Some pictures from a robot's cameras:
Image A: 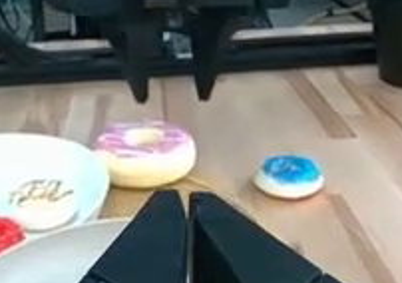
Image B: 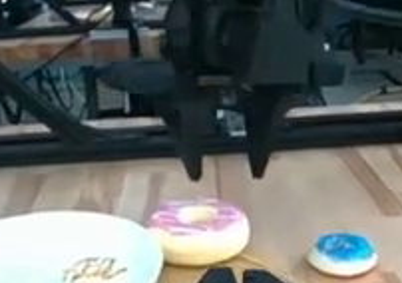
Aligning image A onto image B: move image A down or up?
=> down
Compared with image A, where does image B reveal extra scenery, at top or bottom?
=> top
